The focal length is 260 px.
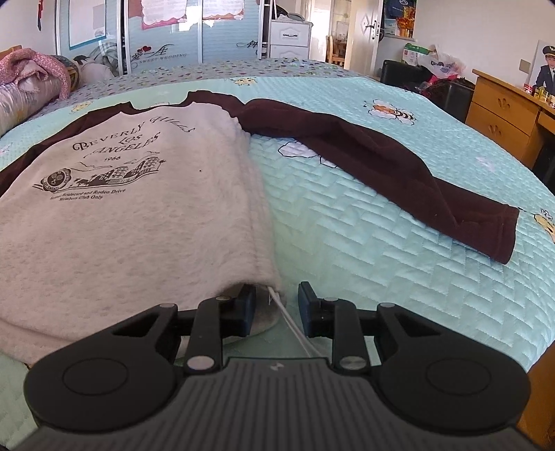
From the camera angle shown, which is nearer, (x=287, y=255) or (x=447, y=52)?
(x=287, y=255)

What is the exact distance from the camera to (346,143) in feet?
1.092

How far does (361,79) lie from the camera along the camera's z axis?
85.2 cm

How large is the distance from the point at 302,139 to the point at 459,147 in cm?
35.4

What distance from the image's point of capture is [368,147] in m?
0.315

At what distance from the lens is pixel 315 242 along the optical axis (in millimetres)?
202

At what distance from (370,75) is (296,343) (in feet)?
9.167

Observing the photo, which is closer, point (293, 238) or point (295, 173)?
point (293, 238)

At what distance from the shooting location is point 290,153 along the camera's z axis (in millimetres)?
321

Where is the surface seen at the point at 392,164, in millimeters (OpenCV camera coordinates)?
(140, -76, 291)

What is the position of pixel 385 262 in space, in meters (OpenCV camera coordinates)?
(0.083, 0.028, 0.187)

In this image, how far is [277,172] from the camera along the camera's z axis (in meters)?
0.283

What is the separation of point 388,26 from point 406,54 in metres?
0.673

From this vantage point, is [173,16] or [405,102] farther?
[173,16]

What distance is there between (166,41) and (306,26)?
4.225 feet

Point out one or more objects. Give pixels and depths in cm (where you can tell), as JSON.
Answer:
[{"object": "grey sweatshirt", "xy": [131, 208]}, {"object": "bed", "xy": [364, 249], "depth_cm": 19.7}, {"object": "white drawstring", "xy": [295, 325]}]

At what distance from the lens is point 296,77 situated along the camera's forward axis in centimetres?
79.9

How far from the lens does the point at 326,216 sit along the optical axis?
0.229 m
